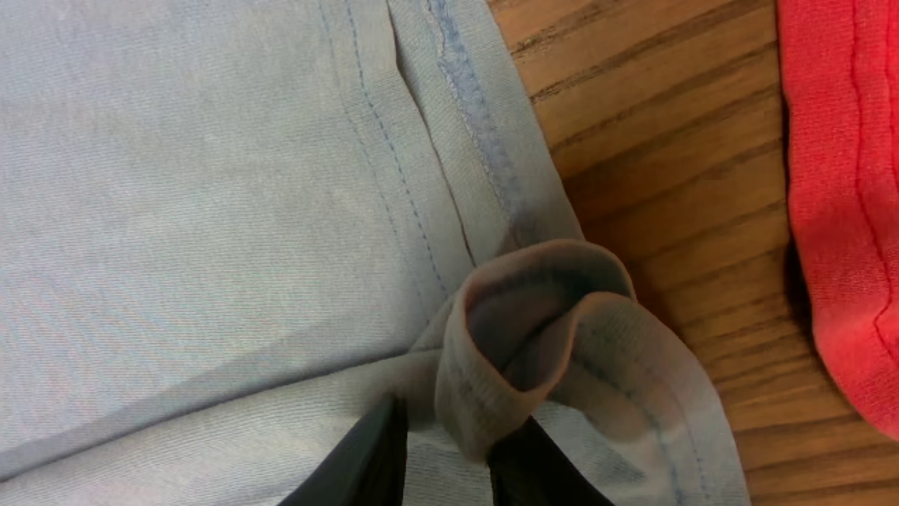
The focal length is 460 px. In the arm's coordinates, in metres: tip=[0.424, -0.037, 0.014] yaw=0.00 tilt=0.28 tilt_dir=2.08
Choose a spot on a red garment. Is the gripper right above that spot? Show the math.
Red garment: pixel (837, 33)
Where the gripper would land: (456, 375)
Gap right in the picture ~ 0.074 m
Gap up in the picture ~ 0.077 m
Picture right, in the arm's axes = (cos(yaw), sin(yaw)) = (cos(0.00), sin(0.00)) = (1.000, 0.000)
Picture up, in the arm's axes = (-sin(yaw), cos(yaw)) = (0.000, 1.000)
Move = gap right * picture right + gap up * picture up = 0.074 * (1.000, 0.000) + 0.077 * (0.000, 1.000) = (0.074, 0.077) m
Goal = tip + move = (0.424, -0.037) + (0.074, 0.077) = (0.498, 0.040) m
Length of the move = sqrt(0.074**2 + 0.077**2) = 0.107 m
Lined up (within 0.02 m)? 0.107 >= 0.02, so no
